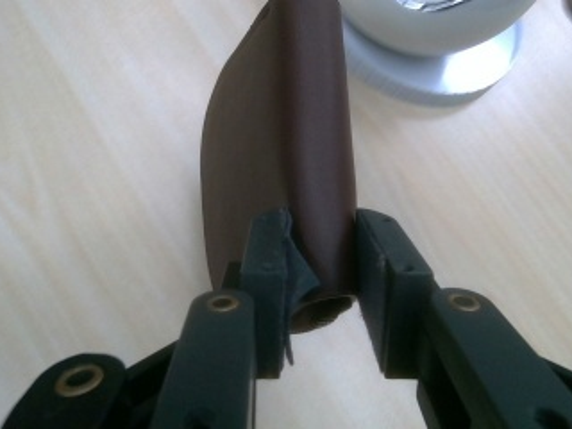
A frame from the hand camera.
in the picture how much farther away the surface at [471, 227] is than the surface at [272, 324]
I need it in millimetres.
Approx. 174 millimetres.
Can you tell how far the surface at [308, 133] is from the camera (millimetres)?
Approx. 100 millimetres.
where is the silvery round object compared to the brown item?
it's next to the brown item, on its upper right side.
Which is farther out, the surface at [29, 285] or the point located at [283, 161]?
The surface at [29, 285].
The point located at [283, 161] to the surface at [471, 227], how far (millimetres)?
Approx. 191 millimetres.
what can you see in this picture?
a brown leathery item, a shiny silver round object, dark gripper jaws, a pale wood surface
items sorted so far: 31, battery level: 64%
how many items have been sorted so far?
31 items have been sorted so far.
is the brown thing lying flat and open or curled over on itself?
curled over on itself
